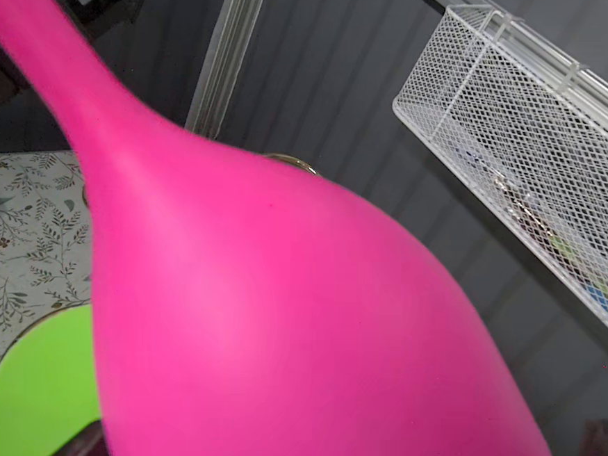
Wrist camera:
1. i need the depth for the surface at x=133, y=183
70 mm
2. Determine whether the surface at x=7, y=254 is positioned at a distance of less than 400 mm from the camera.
no
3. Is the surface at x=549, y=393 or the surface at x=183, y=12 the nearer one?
the surface at x=549, y=393
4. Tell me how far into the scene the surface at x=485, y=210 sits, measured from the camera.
537 mm
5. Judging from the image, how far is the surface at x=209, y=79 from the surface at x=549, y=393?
717 mm
